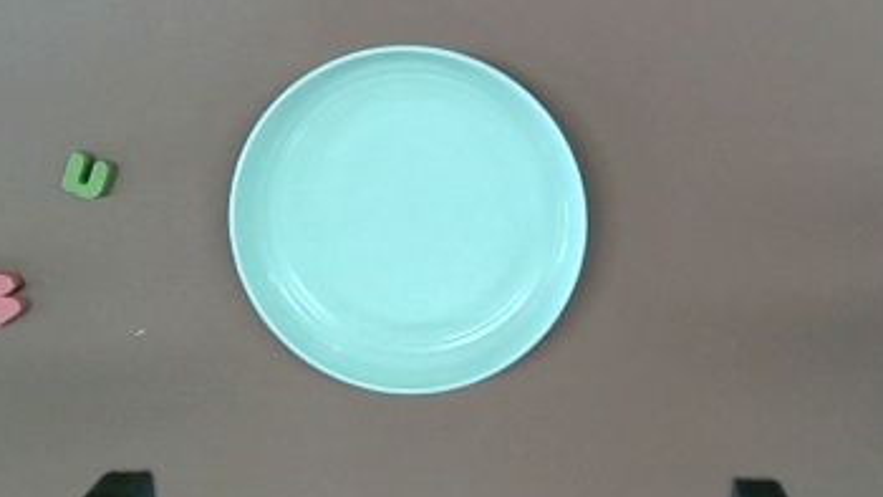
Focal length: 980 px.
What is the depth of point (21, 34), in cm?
55.4
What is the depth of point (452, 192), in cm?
56.0
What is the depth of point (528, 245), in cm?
56.0
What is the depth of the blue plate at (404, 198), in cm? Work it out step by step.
True size: about 19.9 cm
Opposite edges: (230, 219), (586, 219)
Apparent size = 586 - 230 = 356 px
Distance = focal length * true size / apparent size = 980 * 19.9 / 356 = 54.8 cm
